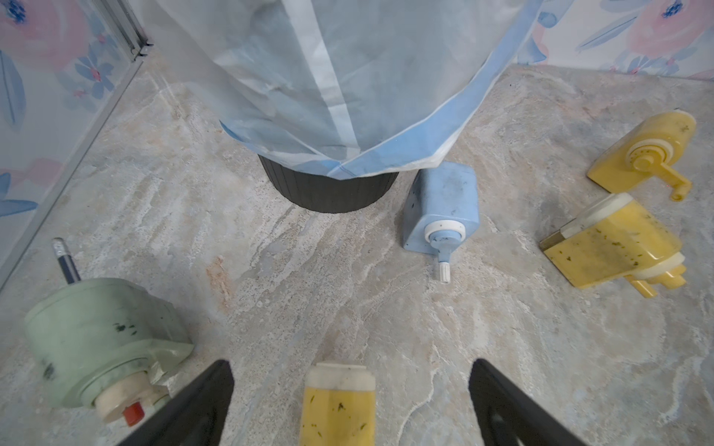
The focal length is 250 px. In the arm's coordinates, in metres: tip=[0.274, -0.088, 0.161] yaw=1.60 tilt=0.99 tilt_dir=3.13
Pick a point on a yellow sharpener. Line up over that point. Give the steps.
Yellow sharpener: pixel (337, 405)
Where the gripper would land: (344, 372)
Offset right in the picture ≈ -0.003 m
Offset up in the picture ≈ -0.016 m
Picture right, in the arm's axes = (cos(yaw), sin(yaw)) = (cos(1.60), sin(1.60)) = (-0.029, 1.000)
Picture up, in the arm's axes = (-sin(yaw), cos(yaw)) = (-1.000, -0.029)
Move = offset right × picture right + offset up × picture up = -0.003 × (-0.029, 1.000) + (-0.016) × (-1.000, -0.029) = (0.016, -0.003) m
Goal = tip + move = (0.274, -0.088) + (0.016, -0.003) = (0.290, -0.091) m
Distance to move = √(0.016² + (-0.003)²) = 0.016 m
Lined up before moving (within 0.02 m)? 0.016 < 0.02, so yes
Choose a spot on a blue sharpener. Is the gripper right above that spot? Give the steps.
Blue sharpener: pixel (445, 205)
Where the gripper would land: (344, 372)
Offset right in the picture ≈ 0.089 m
Offset up in the picture ≈ 0.120 m
Picture right, in the arm's axes = (cos(yaw), sin(yaw)) = (cos(1.60), sin(1.60)) = (-0.029, 1.000)
Picture up, in the arm's axes = (-sin(yaw), cos(yaw)) = (-1.000, -0.029)
Move = offset right × picture right + offset up × picture up = 0.089 × (-0.029, 1.000) + 0.120 × (-1.000, -0.029) = (-0.123, 0.086) m
Goal = tip + move = (0.274, -0.088) + (-0.123, 0.086) = (0.151, -0.002) m
Distance to move = √((-0.123)² + 0.086²) = 0.150 m
Lined up (within 0.02 m)? 0.150 ≥ 0.02, so no
